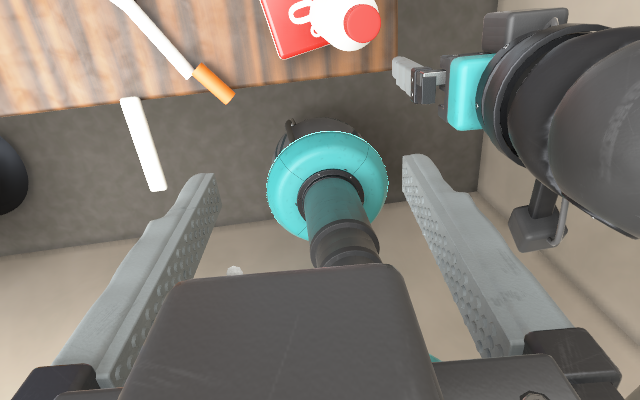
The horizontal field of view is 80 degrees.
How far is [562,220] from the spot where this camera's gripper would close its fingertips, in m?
0.138

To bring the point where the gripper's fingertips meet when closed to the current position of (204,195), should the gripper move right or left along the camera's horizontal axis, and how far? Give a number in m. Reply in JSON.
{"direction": "left", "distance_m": 0.040}

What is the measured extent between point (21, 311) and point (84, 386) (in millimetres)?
1481

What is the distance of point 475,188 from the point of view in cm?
159.5

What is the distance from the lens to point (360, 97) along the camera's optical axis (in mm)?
1368

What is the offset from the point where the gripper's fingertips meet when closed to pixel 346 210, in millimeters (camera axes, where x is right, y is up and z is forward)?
(65, -32, 713)

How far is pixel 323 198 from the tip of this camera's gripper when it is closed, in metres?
0.782

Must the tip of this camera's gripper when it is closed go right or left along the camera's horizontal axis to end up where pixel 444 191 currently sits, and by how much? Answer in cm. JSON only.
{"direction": "right", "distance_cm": 4.7}

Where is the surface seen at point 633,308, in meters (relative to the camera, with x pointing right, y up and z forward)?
(0.731, -0.253, 0.891)

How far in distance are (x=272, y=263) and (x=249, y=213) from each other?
312mm

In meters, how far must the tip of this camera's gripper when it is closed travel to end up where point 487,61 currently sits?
0.121

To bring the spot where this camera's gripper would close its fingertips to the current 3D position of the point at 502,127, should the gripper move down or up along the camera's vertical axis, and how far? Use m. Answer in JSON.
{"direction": "up", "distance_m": 0.028}

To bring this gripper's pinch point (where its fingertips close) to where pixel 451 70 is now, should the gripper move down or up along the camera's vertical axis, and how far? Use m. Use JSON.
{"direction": "up", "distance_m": 0.066}

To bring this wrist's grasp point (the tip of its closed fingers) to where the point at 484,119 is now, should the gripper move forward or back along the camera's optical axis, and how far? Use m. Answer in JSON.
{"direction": "forward", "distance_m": 0.027}

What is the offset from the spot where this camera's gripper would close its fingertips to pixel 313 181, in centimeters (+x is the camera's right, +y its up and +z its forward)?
(-1.3, 4.2, 88.1)

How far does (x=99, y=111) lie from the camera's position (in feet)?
4.258

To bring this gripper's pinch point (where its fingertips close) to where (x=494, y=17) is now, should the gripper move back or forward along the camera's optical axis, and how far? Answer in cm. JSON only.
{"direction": "forward", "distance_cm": 4.7}

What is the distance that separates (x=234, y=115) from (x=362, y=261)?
32.69 inches

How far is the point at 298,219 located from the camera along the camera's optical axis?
1.115m

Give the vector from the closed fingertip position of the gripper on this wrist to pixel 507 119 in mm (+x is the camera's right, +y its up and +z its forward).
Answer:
(95, 31, 17)
